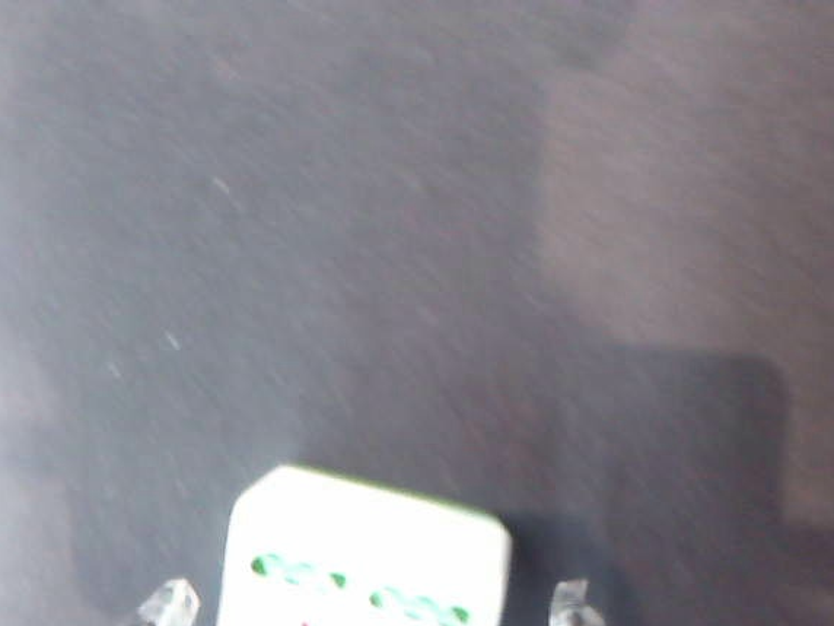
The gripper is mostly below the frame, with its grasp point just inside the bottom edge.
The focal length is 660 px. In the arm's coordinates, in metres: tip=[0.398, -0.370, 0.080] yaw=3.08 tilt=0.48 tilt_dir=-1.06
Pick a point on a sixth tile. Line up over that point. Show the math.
Sixth tile: pixel (363, 591)
Where the gripper would land: (392, 579)
Offset right in the image: about -0.005 m
Offset up in the image: about -0.002 m
Image right, in the arm's axes = (cos(yaw), sin(yaw)) = (cos(3.08), sin(3.08)) = (-0.998, 0.062)
Image up, in the arm's axes = (-sin(yaw), cos(yaw)) = (-0.062, -0.998)
Move = offset right * image right + offset up * image up = -0.005 * (-0.998, 0.062) + (-0.002) * (-0.062, -0.998) = (0.005, 0.002) m
New position = tip + move = (0.398, -0.370) + (0.005, 0.002) = (0.403, -0.368) m
Distance to move = sqrt(0.005^2 + 0.002^2) = 0.005 m
Lined up to begin with (within 0.02 m)? 0.005 < 0.02, so yes
